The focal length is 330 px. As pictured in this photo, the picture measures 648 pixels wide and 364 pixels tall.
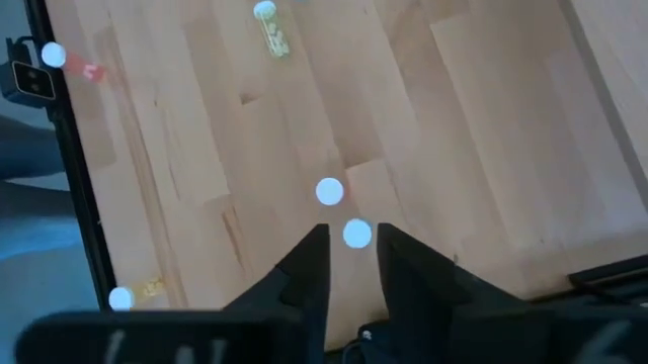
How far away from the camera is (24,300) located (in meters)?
1.33

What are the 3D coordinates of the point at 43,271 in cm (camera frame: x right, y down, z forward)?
(-114.1, 36.4, 131.6)

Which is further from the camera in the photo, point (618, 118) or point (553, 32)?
point (553, 32)

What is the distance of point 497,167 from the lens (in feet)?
1.14

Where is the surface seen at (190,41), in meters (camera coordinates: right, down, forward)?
(-0.170, -0.179, 0.417)

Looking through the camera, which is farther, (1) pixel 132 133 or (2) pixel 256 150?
(1) pixel 132 133

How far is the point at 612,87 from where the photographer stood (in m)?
0.20

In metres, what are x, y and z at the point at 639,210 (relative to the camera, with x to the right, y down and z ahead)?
(0.314, 0.029, 0.322)

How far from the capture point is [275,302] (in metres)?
0.06

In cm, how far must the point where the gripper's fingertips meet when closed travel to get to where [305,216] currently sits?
27.5

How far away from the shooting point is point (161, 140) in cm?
41.9

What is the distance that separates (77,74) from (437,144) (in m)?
0.49

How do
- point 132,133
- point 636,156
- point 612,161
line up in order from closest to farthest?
1. point 636,156
2. point 612,161
3. point 132,133

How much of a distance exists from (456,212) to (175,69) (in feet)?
1.26

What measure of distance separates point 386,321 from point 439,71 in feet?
0.92

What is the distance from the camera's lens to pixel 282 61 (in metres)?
0.39

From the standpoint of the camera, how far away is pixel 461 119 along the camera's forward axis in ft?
1.16

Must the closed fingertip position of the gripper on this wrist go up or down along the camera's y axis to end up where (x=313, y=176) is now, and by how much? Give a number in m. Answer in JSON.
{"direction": "up", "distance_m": 0.025}

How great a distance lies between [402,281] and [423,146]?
0.29 meters

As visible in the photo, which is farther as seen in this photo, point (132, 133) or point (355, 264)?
point (132, 133)

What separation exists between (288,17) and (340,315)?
0.36 meters

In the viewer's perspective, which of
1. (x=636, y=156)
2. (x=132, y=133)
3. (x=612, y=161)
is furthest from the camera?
(x=132, y=133)

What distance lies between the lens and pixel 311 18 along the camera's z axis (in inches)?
15.32

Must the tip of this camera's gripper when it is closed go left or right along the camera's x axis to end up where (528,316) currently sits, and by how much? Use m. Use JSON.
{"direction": "right", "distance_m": 0.016}

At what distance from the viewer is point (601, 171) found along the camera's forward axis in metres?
0.33

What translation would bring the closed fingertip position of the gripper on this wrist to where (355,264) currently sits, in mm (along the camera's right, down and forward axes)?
(25, 74, 260)

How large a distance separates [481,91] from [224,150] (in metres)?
0.30
